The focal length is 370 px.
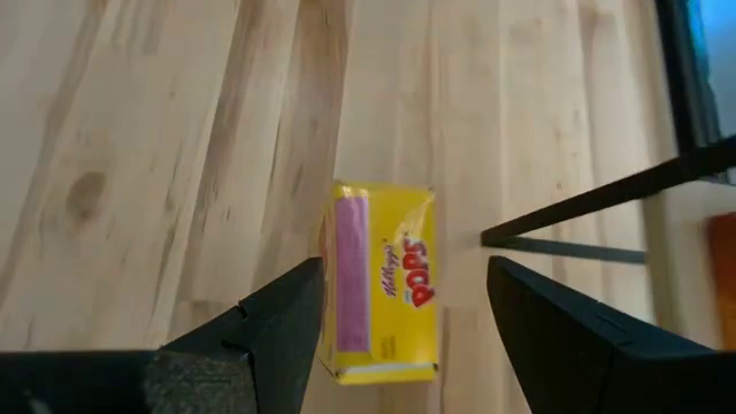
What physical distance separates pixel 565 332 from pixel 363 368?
0.076 metres

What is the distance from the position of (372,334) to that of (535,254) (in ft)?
0.683

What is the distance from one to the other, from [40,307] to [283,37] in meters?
0.241

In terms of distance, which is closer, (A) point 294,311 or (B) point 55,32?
(A) point 294,311

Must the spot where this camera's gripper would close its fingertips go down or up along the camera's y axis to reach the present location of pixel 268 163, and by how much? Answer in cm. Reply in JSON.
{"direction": "up", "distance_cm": 5.0}

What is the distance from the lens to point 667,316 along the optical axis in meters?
0.136

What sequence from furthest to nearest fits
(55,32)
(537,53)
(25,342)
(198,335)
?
1. (537,53)
2. (55,32)
3. (25,342)
4. (198,335)

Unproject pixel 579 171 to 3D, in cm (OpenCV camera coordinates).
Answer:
(17.7, -3.1, 32.2)

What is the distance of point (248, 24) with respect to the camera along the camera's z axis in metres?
0.289

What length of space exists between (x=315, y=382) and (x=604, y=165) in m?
0.299

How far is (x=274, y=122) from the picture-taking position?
0.274 meters

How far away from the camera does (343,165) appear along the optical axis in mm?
277

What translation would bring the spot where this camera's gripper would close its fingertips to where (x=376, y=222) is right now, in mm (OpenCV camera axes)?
(-10, -13, 29)

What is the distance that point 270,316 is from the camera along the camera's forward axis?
7.0cm

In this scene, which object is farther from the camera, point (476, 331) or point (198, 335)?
point (476, 331)

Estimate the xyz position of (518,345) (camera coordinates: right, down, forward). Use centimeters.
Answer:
(3.3, 3.2, 8.7)

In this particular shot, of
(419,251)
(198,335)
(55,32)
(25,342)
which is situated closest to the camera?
(198,335)

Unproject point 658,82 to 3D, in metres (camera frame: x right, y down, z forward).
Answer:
(0.285, -0.126, 0.371)

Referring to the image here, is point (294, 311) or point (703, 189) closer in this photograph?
point (294, 311)

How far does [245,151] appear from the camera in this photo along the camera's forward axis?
0.263 m

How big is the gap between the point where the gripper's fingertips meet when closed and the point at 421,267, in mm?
30

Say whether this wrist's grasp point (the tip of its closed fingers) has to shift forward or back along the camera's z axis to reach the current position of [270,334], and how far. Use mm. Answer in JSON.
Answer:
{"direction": "back", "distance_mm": 42}

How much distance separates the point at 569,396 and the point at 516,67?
1.074 ft

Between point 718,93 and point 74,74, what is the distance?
0.547 meters

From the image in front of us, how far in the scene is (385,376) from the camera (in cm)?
12.8

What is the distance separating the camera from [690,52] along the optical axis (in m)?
0.372

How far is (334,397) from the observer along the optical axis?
0.776 feet
